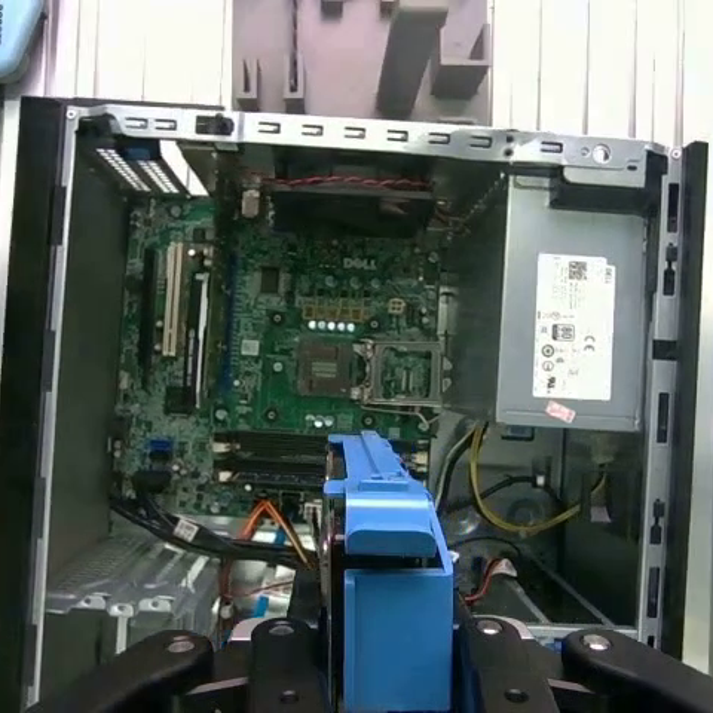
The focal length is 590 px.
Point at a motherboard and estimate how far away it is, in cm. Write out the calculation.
Pixel: (272, 340)
Opposite edges: (121, 350), (444, 375)
Apparent size = √((444 - 121)² + (375 - 350)²) = 324 px
Physical size ≈ 24.7 cm
Distance from the camera = focal length × physical size / apparent size = 590 × 24.7 / 324 = 45.0 cm
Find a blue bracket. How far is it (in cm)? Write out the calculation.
Pixel: (397, 608)
Opposite edges: (346, 577), (451, 567)
Apparent size = √((451 - 346)² + (577 - 567)²) = 105 px
Physical size ≈ 2.1 cm
Distance from the camera = focal length × physical size / apparent size = 590 × 2.1 / 105 = 11.8 cm
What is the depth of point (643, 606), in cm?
30.7
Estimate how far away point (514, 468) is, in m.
0.466
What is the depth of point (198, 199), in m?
0.457
